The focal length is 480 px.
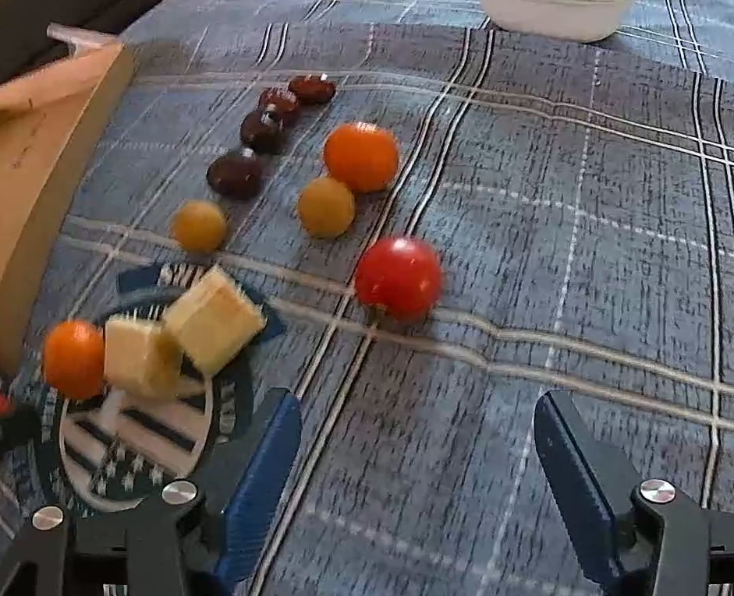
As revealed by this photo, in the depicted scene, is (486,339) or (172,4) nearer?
(486,339)

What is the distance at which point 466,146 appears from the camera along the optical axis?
236mm

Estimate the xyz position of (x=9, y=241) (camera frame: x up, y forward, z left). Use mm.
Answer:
(34, 260, 246)

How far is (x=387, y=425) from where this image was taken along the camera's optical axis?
0.165m

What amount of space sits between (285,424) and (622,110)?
0.257m

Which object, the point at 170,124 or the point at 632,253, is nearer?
the point at 632,253

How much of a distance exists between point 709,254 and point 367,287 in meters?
0.154

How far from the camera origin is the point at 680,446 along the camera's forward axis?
136mm

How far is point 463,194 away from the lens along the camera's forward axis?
21.8cm

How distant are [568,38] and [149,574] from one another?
347 millimetres

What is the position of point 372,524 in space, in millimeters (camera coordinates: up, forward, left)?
(-75, 146, 0)

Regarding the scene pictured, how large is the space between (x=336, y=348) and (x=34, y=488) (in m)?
0.158

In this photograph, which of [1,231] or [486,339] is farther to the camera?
[1,231]

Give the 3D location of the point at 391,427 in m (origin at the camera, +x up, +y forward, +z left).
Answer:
(-0.045, 0.164, -0.008)

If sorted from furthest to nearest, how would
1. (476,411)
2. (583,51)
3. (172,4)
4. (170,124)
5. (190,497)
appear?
1. (172,4)
2. (170,124)
3. (583,51)
4. (476,411)
5. (190,497)

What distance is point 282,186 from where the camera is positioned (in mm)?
244

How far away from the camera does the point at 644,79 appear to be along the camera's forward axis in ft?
0.799

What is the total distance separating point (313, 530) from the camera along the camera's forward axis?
148mm

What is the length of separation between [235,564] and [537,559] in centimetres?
10.2

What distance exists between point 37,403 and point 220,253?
0.405 feet

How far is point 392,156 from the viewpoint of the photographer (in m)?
0.213

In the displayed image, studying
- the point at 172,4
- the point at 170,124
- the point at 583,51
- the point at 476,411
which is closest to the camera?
the point at 476,411

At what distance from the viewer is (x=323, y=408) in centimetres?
17.3
